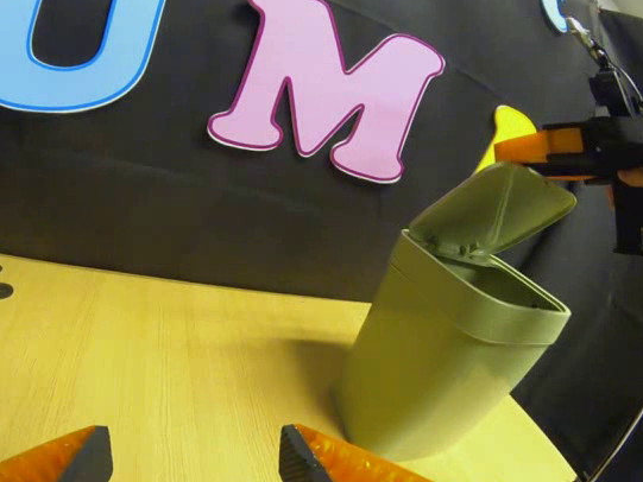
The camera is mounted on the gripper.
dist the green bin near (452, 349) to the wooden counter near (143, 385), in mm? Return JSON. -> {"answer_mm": 375}
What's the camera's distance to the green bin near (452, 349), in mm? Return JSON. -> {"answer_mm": 374}
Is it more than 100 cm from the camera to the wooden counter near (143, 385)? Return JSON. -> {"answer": false}
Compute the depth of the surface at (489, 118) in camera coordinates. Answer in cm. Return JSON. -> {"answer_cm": 70.7}
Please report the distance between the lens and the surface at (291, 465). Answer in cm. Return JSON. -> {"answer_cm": 12.2}
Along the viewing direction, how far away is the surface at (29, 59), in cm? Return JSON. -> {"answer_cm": 34.5}
